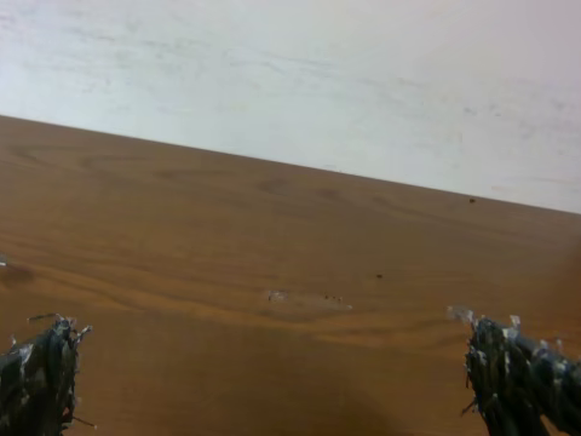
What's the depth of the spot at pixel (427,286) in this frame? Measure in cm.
approximately 41.4 centimeters
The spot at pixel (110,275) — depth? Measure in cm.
approximately 33.4 centimeters
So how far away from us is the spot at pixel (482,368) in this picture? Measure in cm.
approximately 9.1 centimeters
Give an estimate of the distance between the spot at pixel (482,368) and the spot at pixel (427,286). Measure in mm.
approximately 339 millimeters
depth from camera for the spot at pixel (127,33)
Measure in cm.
approximately 51.3 centimeters
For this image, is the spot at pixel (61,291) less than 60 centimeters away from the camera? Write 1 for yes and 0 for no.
1
